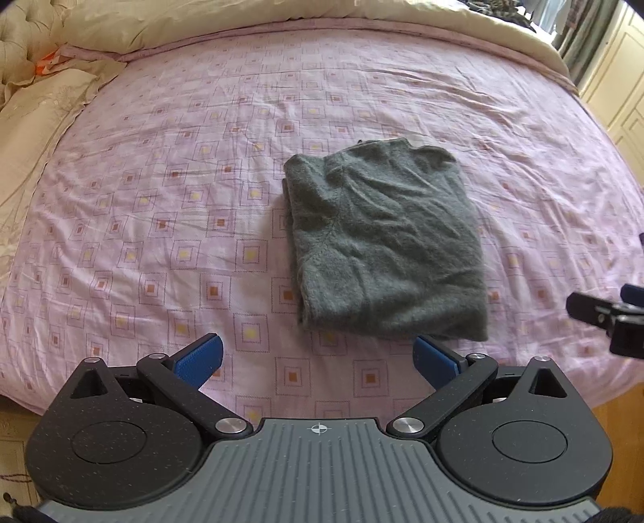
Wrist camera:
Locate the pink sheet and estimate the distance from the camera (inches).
(160, 200), 14.1 inches
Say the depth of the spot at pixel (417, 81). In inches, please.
I'd estimate 18.9 inches.
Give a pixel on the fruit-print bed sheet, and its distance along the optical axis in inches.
I can't tell, because I don't see any fruit-print bed sheet.
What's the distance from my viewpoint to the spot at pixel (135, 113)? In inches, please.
It's about 17.7 inches away.
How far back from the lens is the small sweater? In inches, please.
Looks like 11.5 inches.
